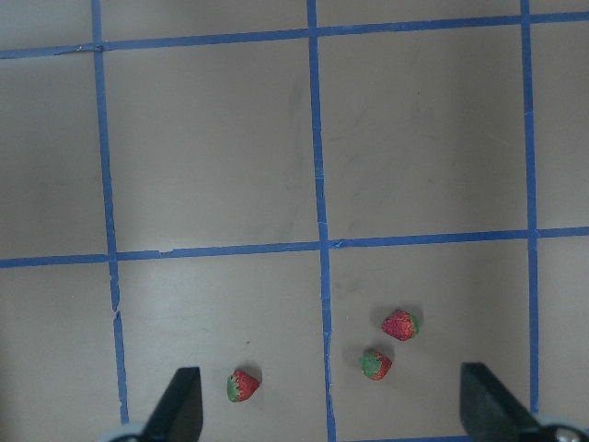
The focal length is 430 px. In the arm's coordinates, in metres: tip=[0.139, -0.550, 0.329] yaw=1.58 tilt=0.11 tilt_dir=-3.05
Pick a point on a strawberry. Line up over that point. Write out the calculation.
Strawberry: pixel (242, 386)
Spot straight below the gripper: (312, 274)
Error right in the image ≈ -0.081 m
Error up in the image ≈ -0.121 m
Image right, in the arm's axes = (cos(yaw), sin(yaw)) = (cos(1.58), sin(1.58)) = (-0.009, 1.000)
Image up, in the arm's axes = (-sin(yaw), cos(yaw)) = (-1.000, -0.009)
Move = error right × image right + error up × image up = -0.081 × (-0.009, 1.000) + (-0.121) × (-1.000, -0.009) = (0.122, -0.080) m
New position = tip + move = (0.139, -0.550) + (0.122, -0.080) = (0.261, -0.630) m
Length of the move = √(0.122² + (-0.080)²) = 0.146 m
Lined up to begin with (within 0.02 m)? 0.146 ≥ 0.02, so no
